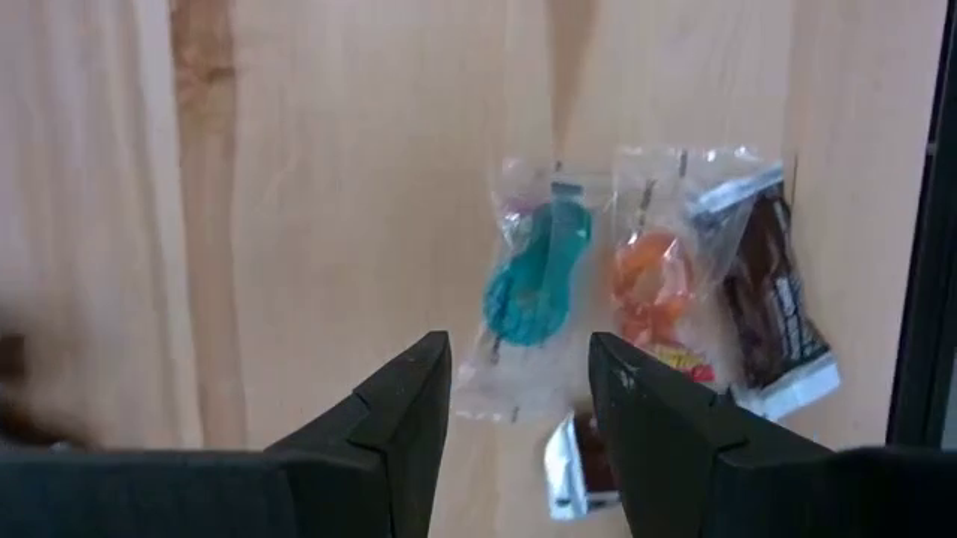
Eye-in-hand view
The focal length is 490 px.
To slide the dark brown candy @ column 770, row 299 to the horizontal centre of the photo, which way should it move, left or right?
left
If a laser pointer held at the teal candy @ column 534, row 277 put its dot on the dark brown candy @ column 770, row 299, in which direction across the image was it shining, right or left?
right
